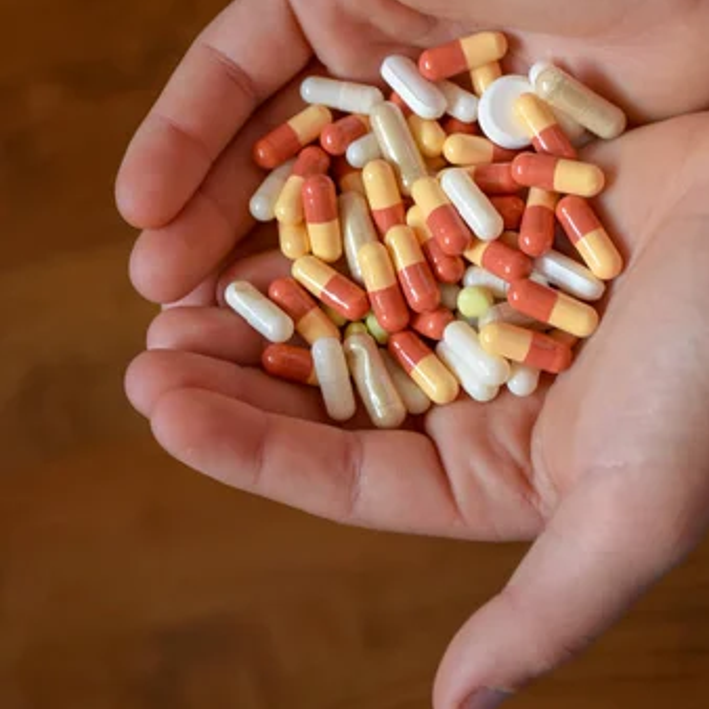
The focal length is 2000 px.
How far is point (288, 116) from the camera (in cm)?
44.4
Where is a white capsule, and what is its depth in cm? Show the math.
Pixel: (334, 378)
Edge pixels: (324, 338), (342, 420)
Apparent size = √((342 − 324)² + (420 − 338)²) = 84 px
Real size ≈ 1.7 cm
Depth = focal length × real size ÷ apparent size = 2000 × 1.7 ÷ 84 = 40.5 cm
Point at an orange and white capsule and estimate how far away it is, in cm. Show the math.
Pixel: (590, 238)
Edge pixels: (563, 198), (615, 275)
Apparent size = √((615 − 563)² + (275 − 198)²) = 93 px
Real size ≈ 1.9 cm
Depth = focal length × real size ÷ apparent size = 2000 × 1.9 ÷ 93 = 40.9 cm
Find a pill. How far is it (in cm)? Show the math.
Pixel: (374, 382)
Edge pixels: (353, 334), (395, 428)
Apparent size = √((395 − 353)² + (428 − 334)²) = 103 px
Real size ≈ 2.1 cm
Depth = focal length × real size ÷ apparent size = 2000 × 2.1 ÷ 103 = 40.8 cm
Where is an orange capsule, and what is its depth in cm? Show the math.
Pixel: (412, 269)
Edge pixels: (395, 227), (428, 309)
Apparent size = √((428 − 395)² + (309 − 227)²) = 88 px
Real size ≈ 1.9 cm
Depth = focal length × real size ÷ apparent size = 2000 × 1.9 ÷ 88 = 43.2 cm
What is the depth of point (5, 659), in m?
0.461
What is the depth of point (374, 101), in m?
0.437
